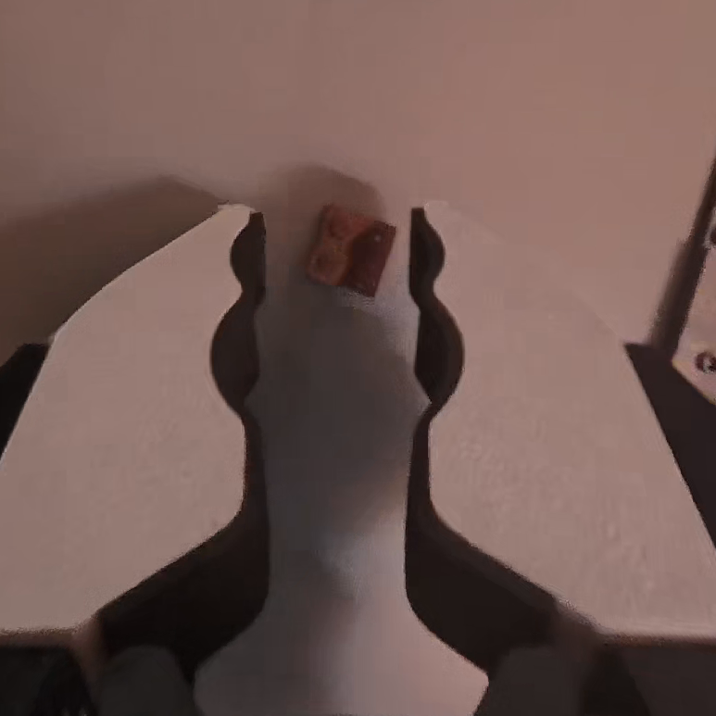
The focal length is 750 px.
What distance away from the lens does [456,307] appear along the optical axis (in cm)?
10.1

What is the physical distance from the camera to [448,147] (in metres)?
0.16

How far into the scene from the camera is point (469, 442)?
0.271 ft

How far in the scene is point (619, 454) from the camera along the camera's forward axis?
0.268ft

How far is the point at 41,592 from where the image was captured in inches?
2.68

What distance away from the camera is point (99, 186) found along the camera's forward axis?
0.15m

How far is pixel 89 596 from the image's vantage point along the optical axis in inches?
2.67
